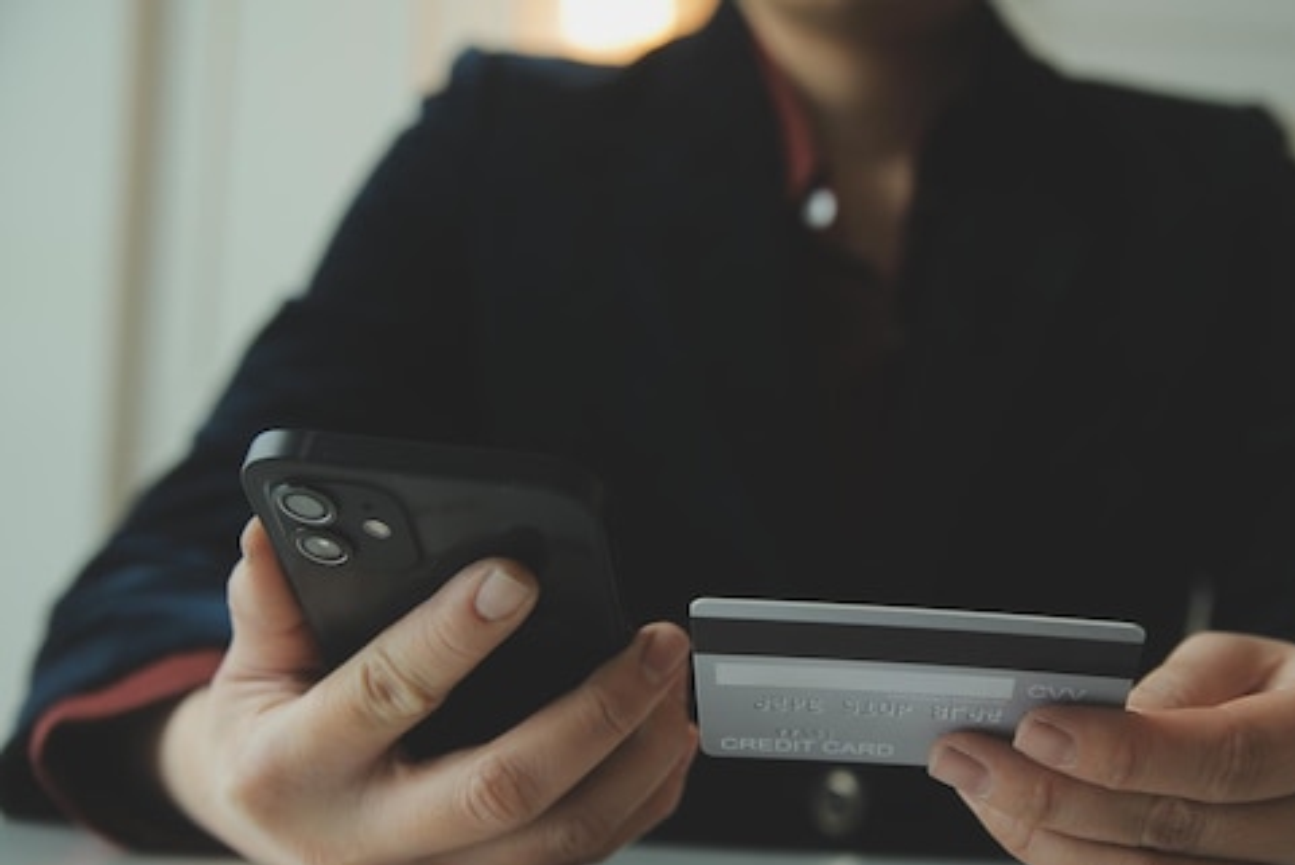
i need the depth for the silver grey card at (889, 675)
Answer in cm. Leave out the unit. 43.0
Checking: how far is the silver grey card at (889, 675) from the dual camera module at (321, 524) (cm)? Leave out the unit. 11.2
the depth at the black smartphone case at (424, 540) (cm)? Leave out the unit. 43.9
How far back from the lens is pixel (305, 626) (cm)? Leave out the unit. 47.6
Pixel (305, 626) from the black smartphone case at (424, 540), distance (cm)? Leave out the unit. 5.2
